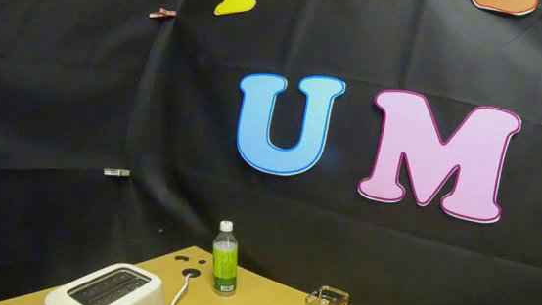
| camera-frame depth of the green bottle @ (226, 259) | 74.5 centimetres |
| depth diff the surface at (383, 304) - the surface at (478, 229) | 11.2 centimetres |
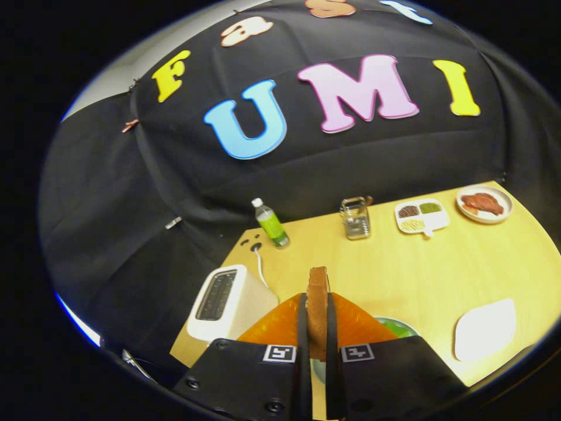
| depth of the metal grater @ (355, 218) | 53.0 centimetres |
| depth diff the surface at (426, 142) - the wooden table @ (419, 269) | 14.5 centimetres |
